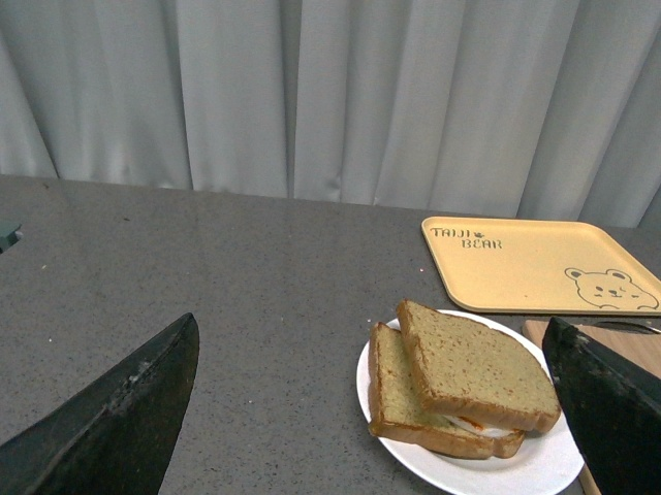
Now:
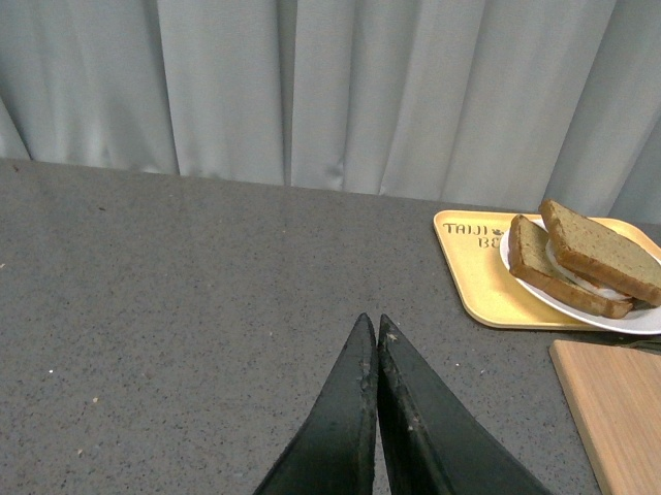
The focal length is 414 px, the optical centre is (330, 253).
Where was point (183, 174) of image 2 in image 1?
[196, 189]
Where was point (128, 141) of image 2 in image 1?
[148, 160]
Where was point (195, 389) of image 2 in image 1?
[220, 362]
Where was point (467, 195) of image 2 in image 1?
[452, 203]
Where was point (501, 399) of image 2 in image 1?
hidden
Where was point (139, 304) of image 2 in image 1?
[167, 297]
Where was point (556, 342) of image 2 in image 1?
[527, 322]
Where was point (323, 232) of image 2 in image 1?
[324, 236]
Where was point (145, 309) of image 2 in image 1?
[172, 301]
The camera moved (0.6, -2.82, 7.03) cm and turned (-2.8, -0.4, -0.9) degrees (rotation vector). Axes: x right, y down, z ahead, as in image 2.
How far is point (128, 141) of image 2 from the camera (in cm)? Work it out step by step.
In image 1: (148, 160)
Lens distortion: small
With the camera's turn undone = (148, 160) rotated by (2.8, 0.4, 0.9) degrees = (151, 136)
Disparity in x = 151 − 128 = 23 px
Pixels from centre = 151 − 330 = -179 px
Depth = (focal length × move right − pixels from centre × move ahead) / disparity = (414 × 0.6 − (-179) × 7.03) / 23 = (248.4 − (-1258.37)) / 23 = 1506.77 / 23 = 65.5 cm
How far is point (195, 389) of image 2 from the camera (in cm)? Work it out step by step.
In image 1: (220, 362)
Lens distortion: small
With the camera's turn undone = (220, 362) rotated by (2.8, 0.4, 0.9) degrees = (223, 339)
Disparity in y = 339 − 389 = -50 px
Pixels from centre = 339 − 253 = 86 px
Depth = (focal length × move down − pixels from centre × move ahead) / disparity = (414 × (-2.82) − 86 × 7.03) / (-50) = (-1167.48 − 604.58) / (-50) = -1772.06 / (-50) = 35.4 cm
